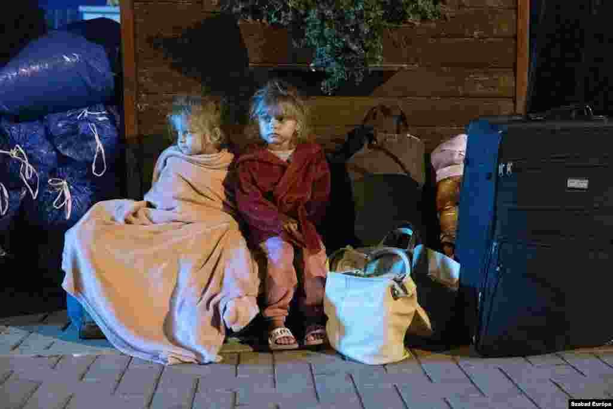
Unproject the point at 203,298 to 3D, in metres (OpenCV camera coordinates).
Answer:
(-0.47, 0.43, 3.39)

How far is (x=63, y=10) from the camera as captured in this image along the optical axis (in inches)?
211

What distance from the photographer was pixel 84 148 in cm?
425

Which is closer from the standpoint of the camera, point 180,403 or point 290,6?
point 180,403

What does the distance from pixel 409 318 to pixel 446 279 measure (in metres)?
0.37

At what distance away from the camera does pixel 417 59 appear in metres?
4.39

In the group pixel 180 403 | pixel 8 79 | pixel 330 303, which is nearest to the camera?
pixel 180 403

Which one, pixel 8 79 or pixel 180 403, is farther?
pixel 8 79

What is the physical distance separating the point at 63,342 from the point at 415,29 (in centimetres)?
262

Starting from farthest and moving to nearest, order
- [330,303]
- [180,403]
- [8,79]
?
[8,79], [330,303], [180,403]

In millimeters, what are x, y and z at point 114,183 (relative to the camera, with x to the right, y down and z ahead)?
(-1128, -123, 4328)

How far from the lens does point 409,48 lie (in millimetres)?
4355

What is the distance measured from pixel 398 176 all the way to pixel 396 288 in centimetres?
85

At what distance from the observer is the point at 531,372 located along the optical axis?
3086mm

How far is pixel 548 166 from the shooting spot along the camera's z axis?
3.16 m

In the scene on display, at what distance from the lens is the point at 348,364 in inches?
127

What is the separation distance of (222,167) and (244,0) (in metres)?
0.87

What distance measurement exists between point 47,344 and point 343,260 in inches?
57.9

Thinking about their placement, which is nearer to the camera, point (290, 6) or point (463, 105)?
point (290, 6)

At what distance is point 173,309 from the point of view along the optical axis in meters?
3.38

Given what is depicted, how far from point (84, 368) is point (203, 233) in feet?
2.66

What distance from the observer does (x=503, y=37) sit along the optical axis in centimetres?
441

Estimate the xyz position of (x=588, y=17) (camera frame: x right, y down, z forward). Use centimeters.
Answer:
(206, -137, 540)
